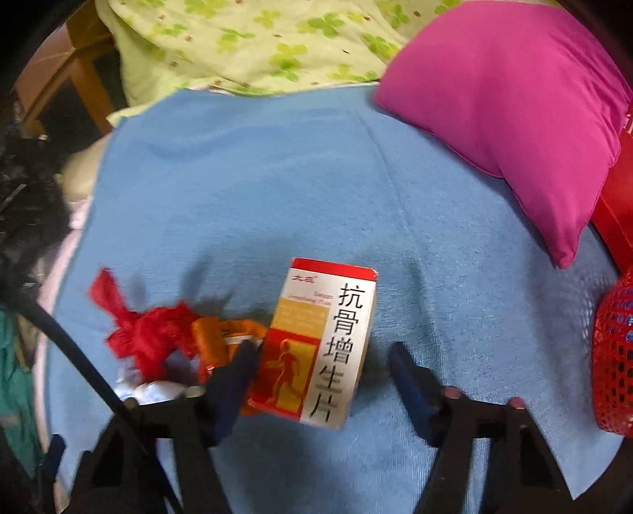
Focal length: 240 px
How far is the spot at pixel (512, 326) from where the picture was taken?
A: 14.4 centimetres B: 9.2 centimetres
A
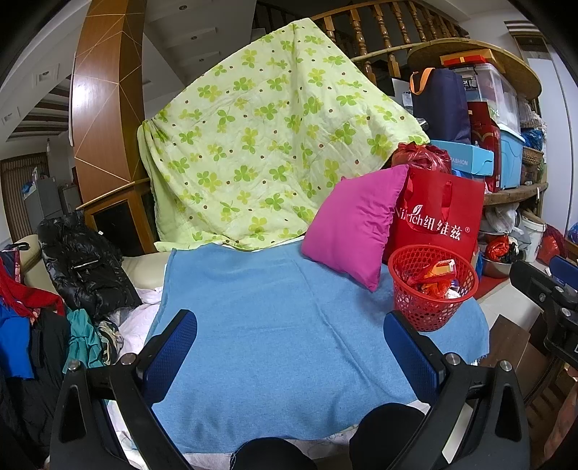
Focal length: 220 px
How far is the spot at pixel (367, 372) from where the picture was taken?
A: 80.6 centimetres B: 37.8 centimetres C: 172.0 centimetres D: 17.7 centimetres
B
